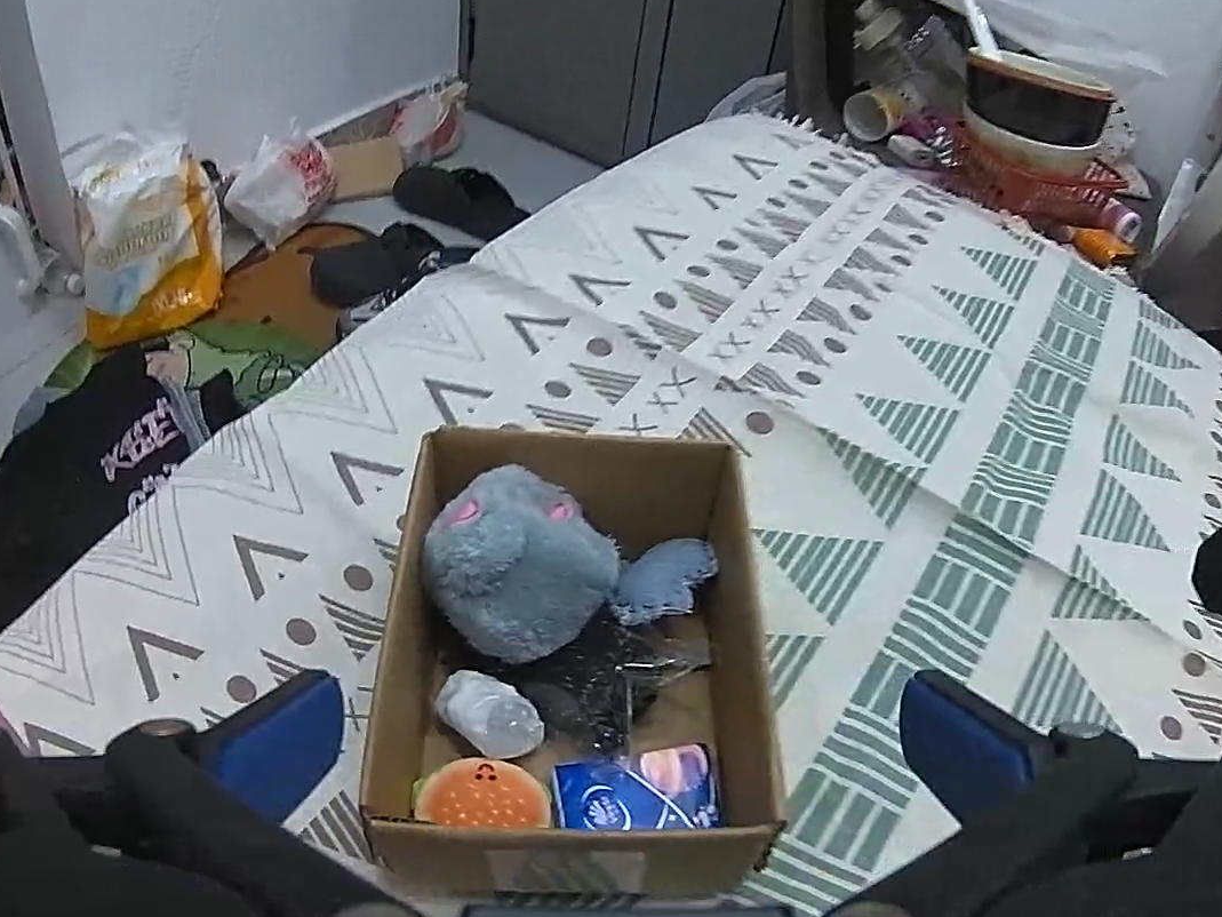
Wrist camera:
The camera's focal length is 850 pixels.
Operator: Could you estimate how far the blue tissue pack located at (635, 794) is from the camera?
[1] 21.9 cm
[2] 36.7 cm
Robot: 2
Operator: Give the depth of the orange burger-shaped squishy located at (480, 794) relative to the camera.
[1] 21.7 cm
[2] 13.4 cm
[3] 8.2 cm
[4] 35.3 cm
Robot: 4
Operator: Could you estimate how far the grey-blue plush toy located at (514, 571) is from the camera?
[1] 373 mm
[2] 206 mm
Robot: 1
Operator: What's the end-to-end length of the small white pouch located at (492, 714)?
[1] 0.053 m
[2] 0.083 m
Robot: 1
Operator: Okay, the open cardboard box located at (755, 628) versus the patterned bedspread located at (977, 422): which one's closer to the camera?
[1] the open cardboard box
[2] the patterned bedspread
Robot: 1
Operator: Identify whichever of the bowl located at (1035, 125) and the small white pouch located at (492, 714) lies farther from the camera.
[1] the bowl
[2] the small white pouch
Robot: 1
